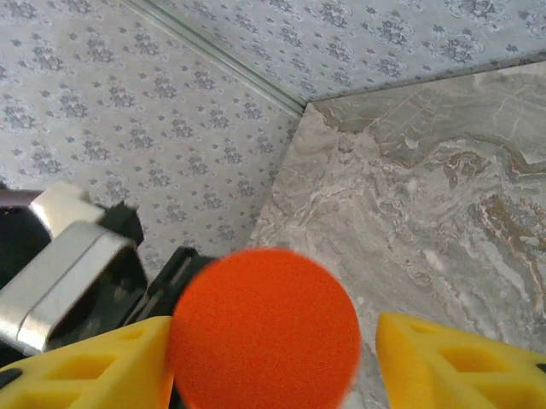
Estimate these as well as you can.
Order the spot at pixel (384, 95) and the cap seen at (265, 327) by distance to the camera: which is closest? -> It looks like the cap seen at (265, 327) is nearer.
what's the gap in depth from the spot at pixel (115, 278) to the spot at pixel (39, 27)
A rough figure will do. -> Around 0.45 meters deeper.
Is the spot at pixel (227, 200) in front of the spot at pixel (448, 24), as seen from the camera? -> no
what's the real distance the cap seen at (265, 327) to the spot at pixel (258, 209)
A rough figure will do. -> About 0.75 meters, straight-line.
distance camera the spot at pixel (311, 296)
A rough figure will do. -> 0.09 meters from the camera.
